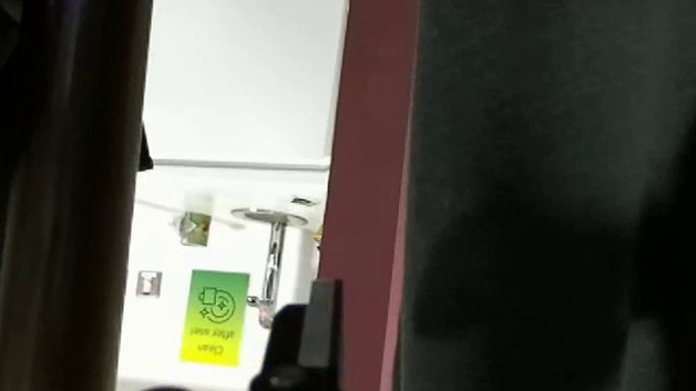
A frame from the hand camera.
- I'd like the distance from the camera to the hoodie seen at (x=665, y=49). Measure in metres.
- Close to 0.168 m.
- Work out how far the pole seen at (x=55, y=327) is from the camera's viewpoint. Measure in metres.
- 0.221 m, roughly.
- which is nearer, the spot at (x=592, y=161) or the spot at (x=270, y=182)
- That would be the spot at (x=592, y=161).
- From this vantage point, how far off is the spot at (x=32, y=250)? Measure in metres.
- Its depth is about 0.224 m.
